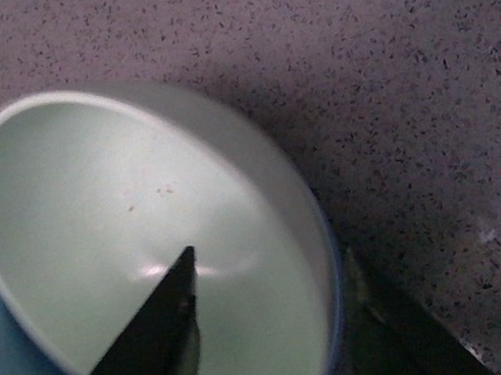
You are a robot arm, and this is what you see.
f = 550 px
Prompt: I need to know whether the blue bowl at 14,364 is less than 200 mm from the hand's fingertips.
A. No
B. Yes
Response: B. Yes

